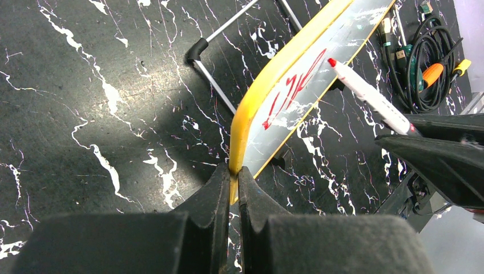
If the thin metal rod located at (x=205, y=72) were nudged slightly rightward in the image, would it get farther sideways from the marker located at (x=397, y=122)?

No.

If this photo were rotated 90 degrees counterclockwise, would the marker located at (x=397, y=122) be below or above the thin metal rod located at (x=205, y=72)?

Above.

